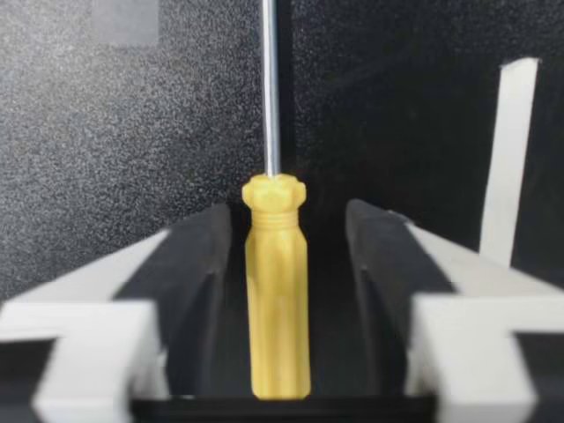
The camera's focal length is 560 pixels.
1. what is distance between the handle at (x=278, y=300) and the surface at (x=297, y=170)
37 millimeters.
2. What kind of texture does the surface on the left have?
It has a fine, grainy texture with tiny light speckles.
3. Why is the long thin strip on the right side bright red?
It isn't red; the strip is white.
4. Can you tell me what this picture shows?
A tool with a yellow handle and a thin metal shaft, which looks like a screwdriver, lies on a dark surface between two black-and-white gripper fingers, with a pale strip off to the right.
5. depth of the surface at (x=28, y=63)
155 millimeters.
